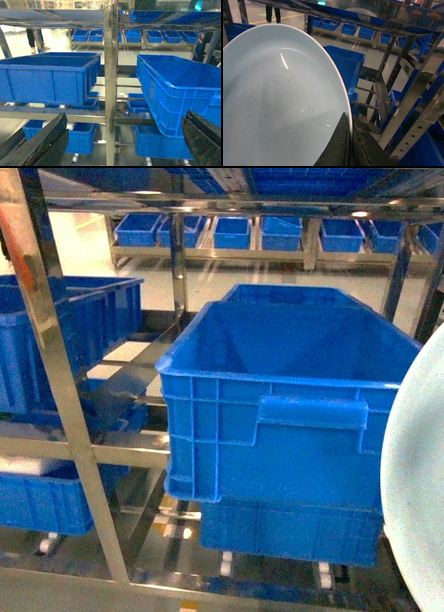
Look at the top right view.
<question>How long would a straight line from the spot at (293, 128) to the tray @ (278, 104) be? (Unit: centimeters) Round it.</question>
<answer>Roughly 3 centimeters.</answer>
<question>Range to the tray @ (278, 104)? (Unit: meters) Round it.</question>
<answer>Approximately 0.13 meters.</answer>
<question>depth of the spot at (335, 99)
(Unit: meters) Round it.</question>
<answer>Looks like 0.10 meters.</answer>
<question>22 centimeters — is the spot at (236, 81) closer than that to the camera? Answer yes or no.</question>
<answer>Yes.</answer>
